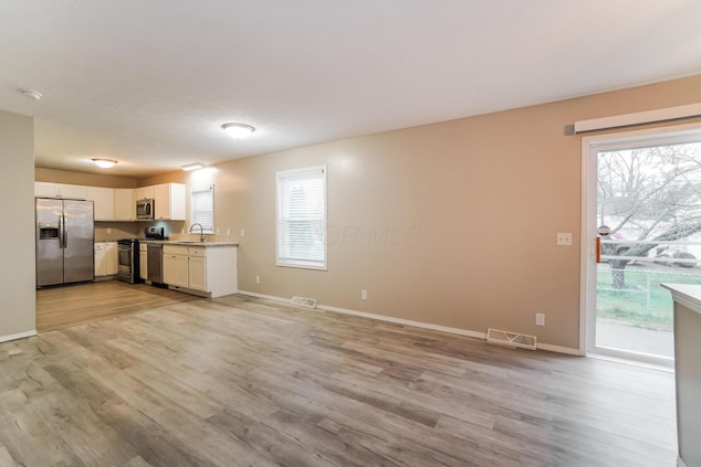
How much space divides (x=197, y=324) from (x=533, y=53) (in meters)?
4.45

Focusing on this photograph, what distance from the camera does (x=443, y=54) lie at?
2.18 meters

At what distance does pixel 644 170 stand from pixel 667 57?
37.4 inches

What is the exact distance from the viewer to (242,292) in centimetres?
550

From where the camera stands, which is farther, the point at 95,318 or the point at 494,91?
the point at 95,318

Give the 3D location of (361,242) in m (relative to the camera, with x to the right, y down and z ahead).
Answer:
(0.15, 0.13, 4.11)

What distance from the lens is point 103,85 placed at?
2.62m

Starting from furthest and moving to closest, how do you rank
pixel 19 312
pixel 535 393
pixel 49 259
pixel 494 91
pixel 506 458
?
pixel 49 259 > pixel 19 312 > pixel 494 91 > pixel 535 393 > pixel 506 458

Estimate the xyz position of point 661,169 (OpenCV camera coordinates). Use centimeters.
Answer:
(280, -57, 263)

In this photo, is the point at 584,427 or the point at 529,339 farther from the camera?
the point at 529,339

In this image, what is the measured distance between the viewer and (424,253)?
143 inches

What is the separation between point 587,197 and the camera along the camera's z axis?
2.77 meters

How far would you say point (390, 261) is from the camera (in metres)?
3.87

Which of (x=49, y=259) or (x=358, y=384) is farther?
(x=49, y=259)

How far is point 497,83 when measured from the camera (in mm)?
2587

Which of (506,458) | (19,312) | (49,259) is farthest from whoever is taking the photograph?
(49,259)

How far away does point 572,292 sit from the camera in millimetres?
2847

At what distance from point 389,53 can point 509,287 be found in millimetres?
2570

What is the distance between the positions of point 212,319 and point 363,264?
7.11 feet

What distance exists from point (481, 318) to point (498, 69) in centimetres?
247

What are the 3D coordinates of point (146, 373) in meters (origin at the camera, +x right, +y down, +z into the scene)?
(-1.72, 1.19, 2.46)

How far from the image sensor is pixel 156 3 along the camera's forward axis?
166 centimetres

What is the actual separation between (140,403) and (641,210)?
444 cm
